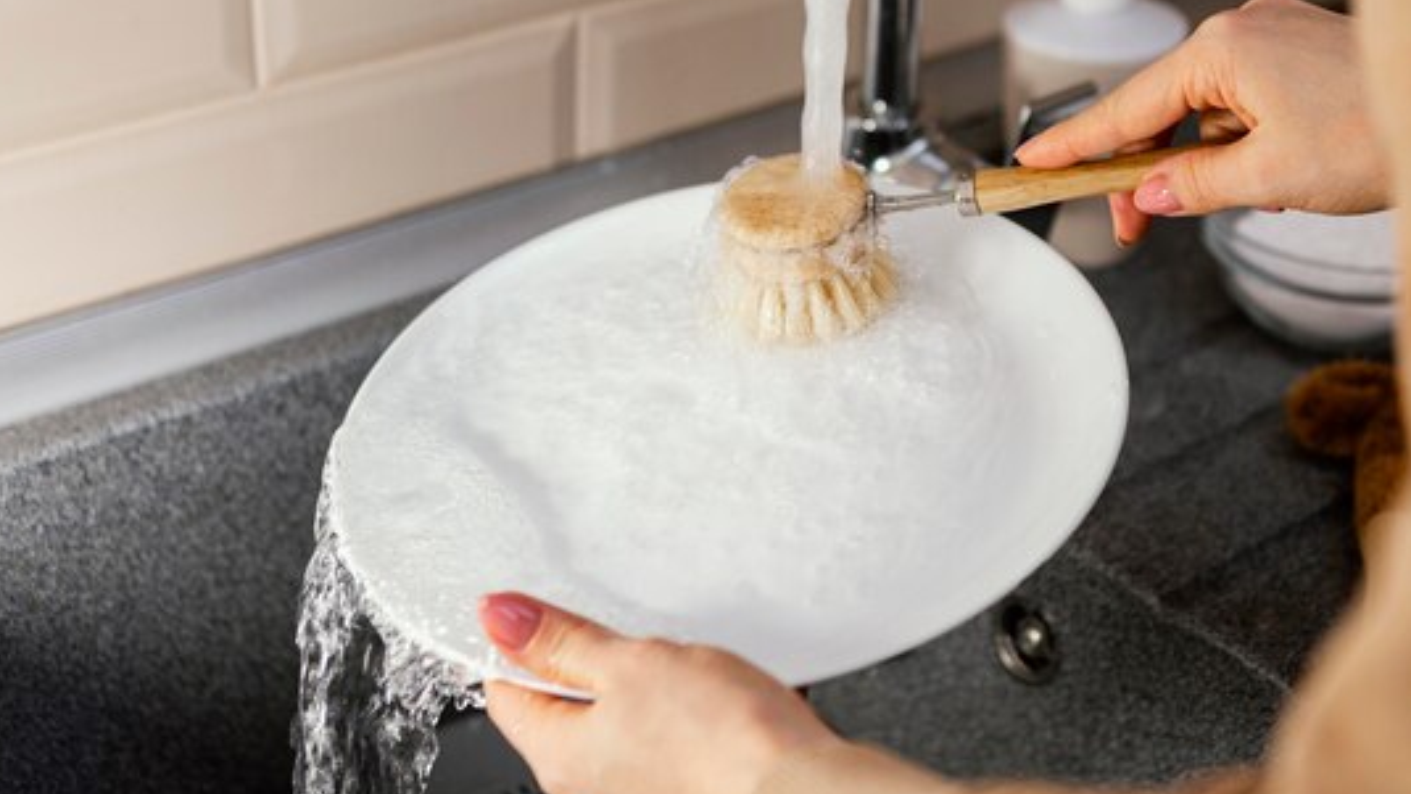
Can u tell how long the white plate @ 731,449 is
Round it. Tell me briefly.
Around 28 centimeters long.
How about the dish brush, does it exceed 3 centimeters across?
yes
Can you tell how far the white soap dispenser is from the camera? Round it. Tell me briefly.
138 centimeters or so.
